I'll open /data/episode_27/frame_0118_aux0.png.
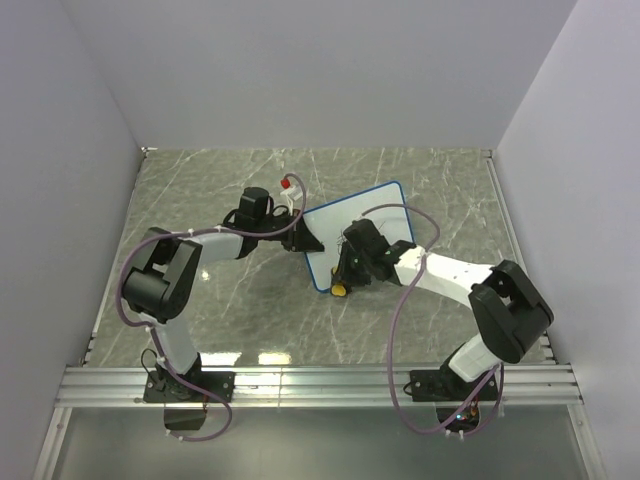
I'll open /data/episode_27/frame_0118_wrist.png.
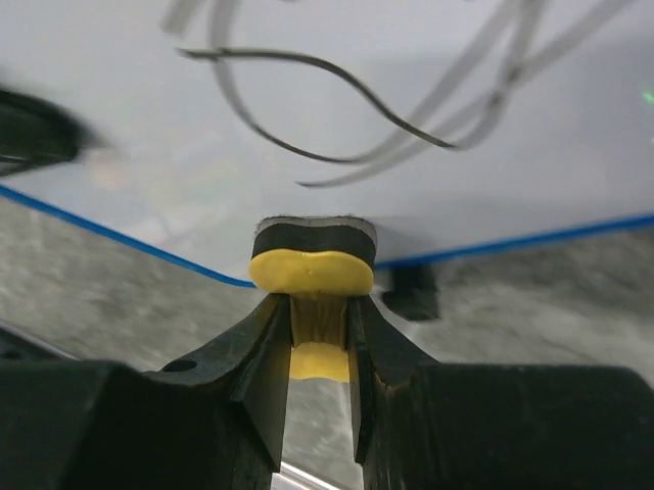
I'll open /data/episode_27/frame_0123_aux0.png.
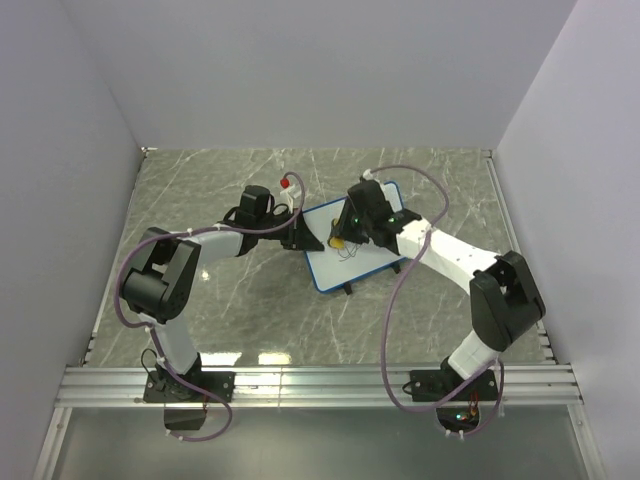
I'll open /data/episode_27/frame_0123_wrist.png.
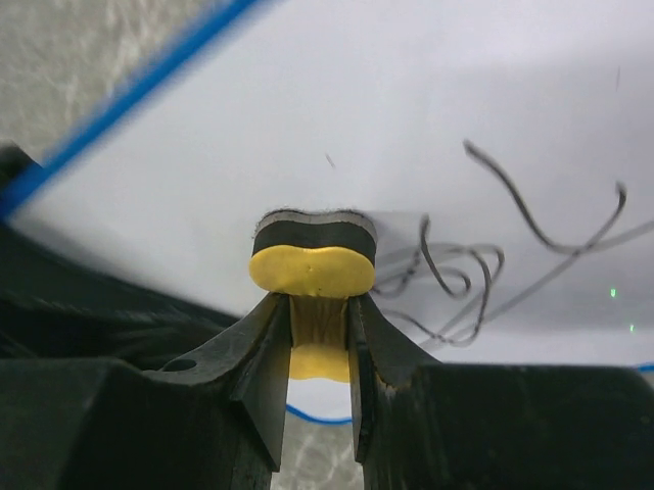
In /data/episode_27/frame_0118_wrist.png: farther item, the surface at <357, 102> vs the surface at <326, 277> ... surface at <326, 277>
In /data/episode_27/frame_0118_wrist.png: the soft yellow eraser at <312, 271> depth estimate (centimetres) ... 12
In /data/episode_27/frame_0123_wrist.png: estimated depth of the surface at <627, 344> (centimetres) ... 17
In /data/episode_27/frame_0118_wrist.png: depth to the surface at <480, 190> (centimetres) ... 10
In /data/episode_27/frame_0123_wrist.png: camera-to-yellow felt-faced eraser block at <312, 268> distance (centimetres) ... 12
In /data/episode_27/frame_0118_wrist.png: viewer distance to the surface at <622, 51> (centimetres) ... 7
